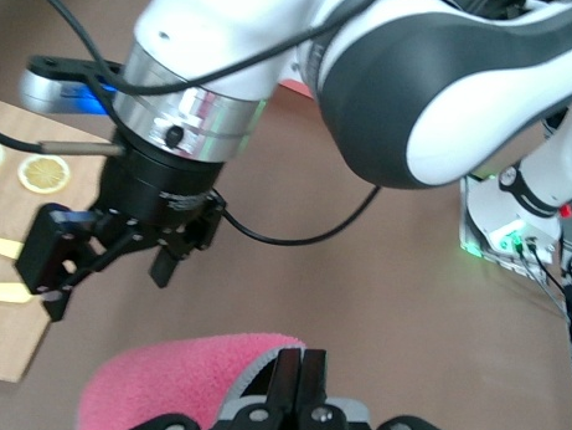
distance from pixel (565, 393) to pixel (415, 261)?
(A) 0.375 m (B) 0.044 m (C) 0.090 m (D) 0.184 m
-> (A) 0.375 m
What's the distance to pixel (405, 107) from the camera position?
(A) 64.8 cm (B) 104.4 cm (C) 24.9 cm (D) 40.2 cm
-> (C) 24.9 cm
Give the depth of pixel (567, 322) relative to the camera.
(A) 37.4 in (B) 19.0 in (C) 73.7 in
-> (A) 37.4 in
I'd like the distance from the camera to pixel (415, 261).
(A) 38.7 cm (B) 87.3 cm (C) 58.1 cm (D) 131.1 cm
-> (B) 87.3 cm
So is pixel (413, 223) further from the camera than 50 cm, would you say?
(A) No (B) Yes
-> (B) Yes
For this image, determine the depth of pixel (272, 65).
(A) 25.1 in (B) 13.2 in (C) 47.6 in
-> (B) 13.2 in
